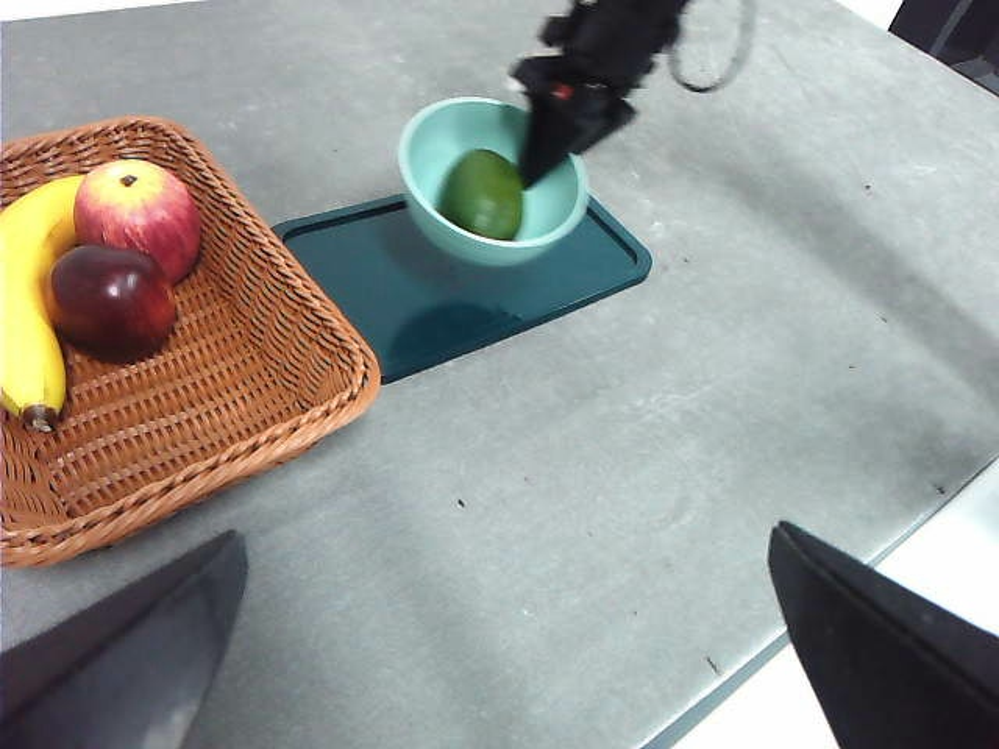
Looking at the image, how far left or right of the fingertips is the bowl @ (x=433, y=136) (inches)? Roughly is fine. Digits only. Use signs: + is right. -2
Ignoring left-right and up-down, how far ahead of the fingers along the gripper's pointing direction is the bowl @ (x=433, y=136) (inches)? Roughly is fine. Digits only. 16
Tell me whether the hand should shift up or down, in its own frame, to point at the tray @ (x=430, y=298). down
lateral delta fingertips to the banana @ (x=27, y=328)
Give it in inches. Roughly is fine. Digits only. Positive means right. -10
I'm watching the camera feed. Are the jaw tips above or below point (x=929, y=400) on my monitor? Below.
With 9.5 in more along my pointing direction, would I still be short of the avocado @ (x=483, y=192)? Yes.
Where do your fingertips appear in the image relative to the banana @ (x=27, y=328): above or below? Below.
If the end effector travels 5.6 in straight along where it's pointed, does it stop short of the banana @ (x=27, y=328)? Yes.
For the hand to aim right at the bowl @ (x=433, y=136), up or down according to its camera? up
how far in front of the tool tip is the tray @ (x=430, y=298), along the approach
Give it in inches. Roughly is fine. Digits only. 15
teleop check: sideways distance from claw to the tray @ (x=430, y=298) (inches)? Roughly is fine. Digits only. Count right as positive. -2
